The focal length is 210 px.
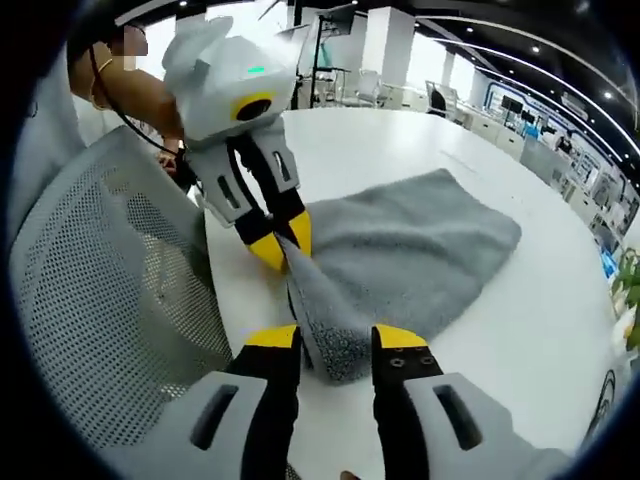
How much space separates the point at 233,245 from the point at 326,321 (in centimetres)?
13.5

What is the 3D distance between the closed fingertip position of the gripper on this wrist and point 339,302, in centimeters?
3.3

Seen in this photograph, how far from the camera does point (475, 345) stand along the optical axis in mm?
146

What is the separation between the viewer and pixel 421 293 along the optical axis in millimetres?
182

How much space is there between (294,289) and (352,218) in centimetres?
12.3

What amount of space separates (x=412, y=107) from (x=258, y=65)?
3.849 meters

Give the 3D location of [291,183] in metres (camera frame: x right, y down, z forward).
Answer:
(-0.033, -0.042, 0.172)

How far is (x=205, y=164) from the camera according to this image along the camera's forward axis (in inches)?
5.02

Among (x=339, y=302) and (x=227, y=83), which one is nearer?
(x=227, y=83)

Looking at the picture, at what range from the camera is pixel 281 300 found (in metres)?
0.176

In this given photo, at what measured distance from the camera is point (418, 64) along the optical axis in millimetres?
3682

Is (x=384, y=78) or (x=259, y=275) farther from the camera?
(x=384, y=78)

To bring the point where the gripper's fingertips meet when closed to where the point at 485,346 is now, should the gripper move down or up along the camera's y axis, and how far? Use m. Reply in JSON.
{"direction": "down", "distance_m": 0.057}

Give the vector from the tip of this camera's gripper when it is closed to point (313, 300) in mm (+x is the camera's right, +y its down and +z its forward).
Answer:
(-25, -4, 26)

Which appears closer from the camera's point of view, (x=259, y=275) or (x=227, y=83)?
(x=227, y=83)

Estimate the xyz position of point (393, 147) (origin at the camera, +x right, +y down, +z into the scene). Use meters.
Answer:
(0.148, -0.202, 0.456)

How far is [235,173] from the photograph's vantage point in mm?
148

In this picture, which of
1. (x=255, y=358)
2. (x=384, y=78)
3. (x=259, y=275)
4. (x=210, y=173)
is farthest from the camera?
(x=384, y=78)

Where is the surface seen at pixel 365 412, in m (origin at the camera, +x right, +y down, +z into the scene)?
(0.025, 0.133, 0.112)

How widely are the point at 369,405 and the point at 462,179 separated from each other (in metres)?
0.442

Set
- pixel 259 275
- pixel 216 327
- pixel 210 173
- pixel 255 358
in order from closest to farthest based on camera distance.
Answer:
pixel 255 358
pixel 210 173
pixel 216 327
pixel 259 275

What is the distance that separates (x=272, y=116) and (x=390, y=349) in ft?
0.533

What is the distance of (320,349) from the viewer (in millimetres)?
136

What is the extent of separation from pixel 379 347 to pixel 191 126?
0.153 meters

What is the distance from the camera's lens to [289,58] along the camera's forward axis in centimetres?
9.1

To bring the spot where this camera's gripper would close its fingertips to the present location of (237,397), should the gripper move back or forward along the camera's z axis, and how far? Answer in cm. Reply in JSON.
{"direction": "back", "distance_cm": 8.5}

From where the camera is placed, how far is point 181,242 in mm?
189
